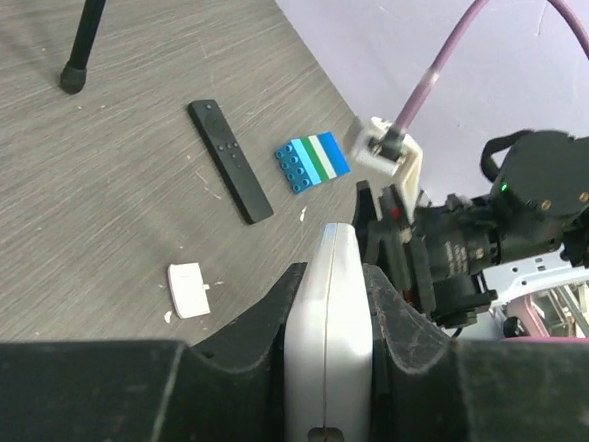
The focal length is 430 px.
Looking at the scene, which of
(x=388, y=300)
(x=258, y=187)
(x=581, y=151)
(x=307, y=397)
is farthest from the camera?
(x=258, y=187)

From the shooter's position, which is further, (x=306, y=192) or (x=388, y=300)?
(x=306, y=192)

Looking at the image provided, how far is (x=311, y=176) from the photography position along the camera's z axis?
55.1 centimetres

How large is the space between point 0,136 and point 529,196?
1.245 feet

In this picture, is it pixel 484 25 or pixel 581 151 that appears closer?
pixel 581 151

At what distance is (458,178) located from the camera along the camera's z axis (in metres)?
0.773

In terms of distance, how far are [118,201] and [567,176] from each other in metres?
0.351

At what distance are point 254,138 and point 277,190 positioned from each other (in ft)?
0.237

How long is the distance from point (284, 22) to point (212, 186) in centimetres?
38.3

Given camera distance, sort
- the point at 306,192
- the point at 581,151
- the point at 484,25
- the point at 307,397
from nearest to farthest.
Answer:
the point at 307,397 → the point at 581,151 → the point at 306,192 → the point at 484,25

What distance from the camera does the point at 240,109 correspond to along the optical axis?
1.819 feet

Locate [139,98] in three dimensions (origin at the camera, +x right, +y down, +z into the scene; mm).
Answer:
(-155, -124, 453)

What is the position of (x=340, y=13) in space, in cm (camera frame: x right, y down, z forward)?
(7.7, -34.1, 70.2)

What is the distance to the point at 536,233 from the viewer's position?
0.876ft

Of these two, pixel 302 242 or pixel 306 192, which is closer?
pixel 302 242

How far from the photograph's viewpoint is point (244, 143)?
1.761 feet

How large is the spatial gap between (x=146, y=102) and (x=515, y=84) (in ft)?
1.796

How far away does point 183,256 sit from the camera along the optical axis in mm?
420

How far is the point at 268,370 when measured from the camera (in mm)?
76

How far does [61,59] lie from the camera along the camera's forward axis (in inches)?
16.14

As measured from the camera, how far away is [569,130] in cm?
65.6

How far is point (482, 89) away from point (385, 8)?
204 mm

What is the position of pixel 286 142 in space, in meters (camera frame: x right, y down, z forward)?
(-0.009, -0.107, 0.594)
